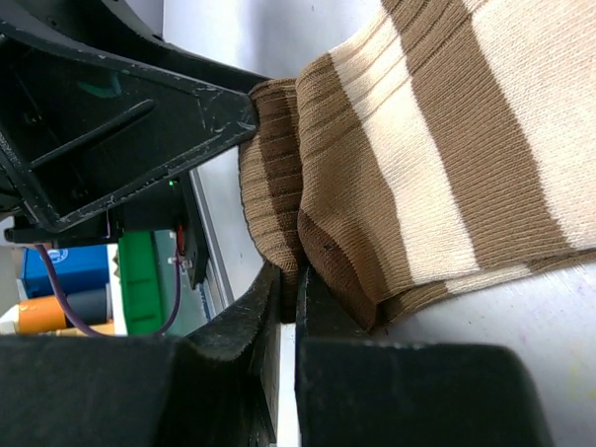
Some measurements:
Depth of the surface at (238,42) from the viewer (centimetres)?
23.7 centimetres
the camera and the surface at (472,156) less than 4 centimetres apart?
No
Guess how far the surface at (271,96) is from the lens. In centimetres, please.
12.6 centimetres
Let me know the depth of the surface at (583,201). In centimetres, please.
6.2 centimetres
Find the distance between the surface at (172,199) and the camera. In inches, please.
15.9 inches
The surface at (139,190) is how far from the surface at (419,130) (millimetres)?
96 millimetres
